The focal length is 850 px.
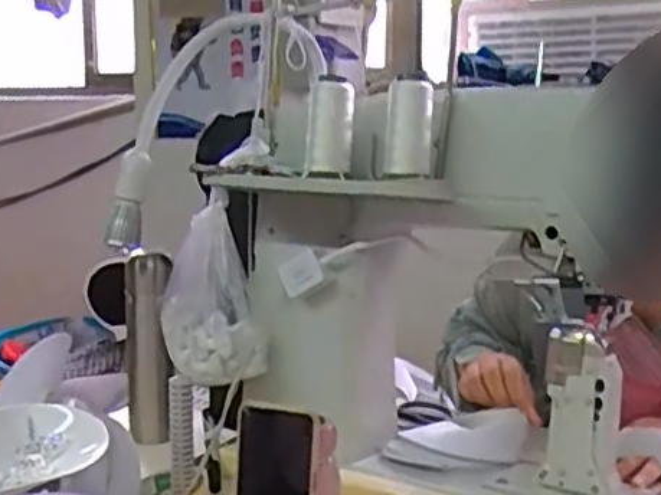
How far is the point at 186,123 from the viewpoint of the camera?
2.102 meters

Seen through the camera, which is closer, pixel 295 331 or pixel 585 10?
pixel 295 331

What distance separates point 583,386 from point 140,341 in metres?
0.535

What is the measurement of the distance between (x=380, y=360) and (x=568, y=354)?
224mm

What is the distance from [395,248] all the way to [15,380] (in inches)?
17.09

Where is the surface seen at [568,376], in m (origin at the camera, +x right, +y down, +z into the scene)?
(0.252, 0.137, 0.898)

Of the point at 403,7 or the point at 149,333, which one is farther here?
the point at 403,7

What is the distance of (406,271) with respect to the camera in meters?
0.988

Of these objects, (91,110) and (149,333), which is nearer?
(149,333)

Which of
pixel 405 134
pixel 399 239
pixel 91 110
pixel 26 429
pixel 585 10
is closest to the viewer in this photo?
pixel 26 429

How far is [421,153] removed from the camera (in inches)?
33.68

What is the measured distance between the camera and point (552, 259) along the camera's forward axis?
88.6cm

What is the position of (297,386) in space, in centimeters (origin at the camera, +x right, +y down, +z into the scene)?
(-3.9, 16.3, 99.4)

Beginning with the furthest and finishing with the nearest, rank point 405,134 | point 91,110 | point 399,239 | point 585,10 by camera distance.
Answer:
point 91,110
point 585,10
point 399,239
point 405,134

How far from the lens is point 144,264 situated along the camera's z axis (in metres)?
1.055

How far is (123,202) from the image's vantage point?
3.229 feet

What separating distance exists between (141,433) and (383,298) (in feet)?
1.176

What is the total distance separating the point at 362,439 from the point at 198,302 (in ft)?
0.836

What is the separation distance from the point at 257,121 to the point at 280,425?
0.341 meters

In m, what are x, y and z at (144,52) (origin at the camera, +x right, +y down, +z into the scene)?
(-0.503, -0.528, 2.297)

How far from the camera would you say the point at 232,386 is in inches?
38.33

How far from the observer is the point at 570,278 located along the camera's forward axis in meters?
0.866

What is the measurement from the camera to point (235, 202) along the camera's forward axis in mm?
993
